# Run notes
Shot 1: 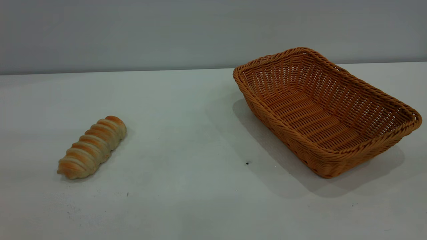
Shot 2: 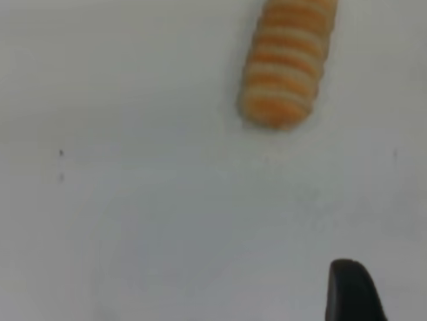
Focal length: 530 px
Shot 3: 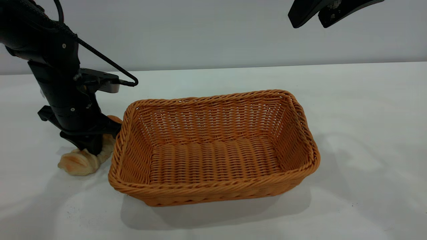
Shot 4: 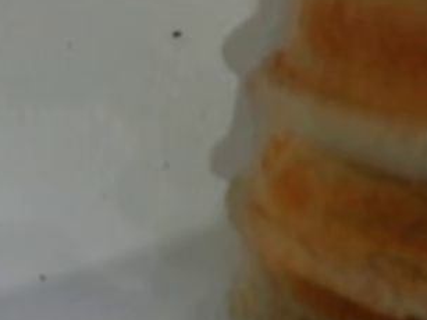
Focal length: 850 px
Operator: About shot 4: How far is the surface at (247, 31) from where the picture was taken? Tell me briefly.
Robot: Its depth is about 130 millimetres.
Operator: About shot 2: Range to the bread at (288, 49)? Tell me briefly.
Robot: 429 millimetres or so.
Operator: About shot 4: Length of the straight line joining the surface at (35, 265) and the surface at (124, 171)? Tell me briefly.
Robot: ~23 millimetres
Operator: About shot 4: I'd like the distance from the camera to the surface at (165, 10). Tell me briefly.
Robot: 129 millimetres.
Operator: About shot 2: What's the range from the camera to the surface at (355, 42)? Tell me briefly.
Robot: That's 476 millimetres.
